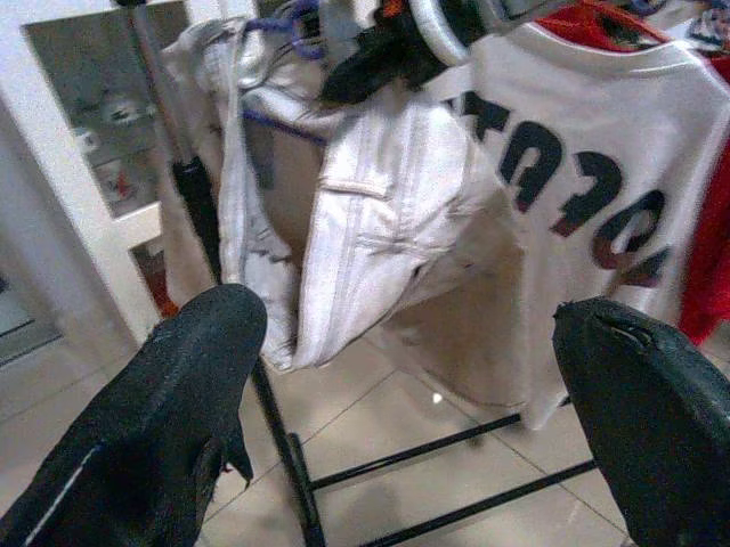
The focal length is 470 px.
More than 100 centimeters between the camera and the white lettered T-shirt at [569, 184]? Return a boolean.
false
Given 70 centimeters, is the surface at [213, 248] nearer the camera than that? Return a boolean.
true
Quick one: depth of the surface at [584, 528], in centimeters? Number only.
81.4
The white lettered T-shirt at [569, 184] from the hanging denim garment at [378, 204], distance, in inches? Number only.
10.3
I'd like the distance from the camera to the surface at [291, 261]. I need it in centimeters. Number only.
43.7
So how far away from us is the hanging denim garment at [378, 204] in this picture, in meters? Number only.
0.344
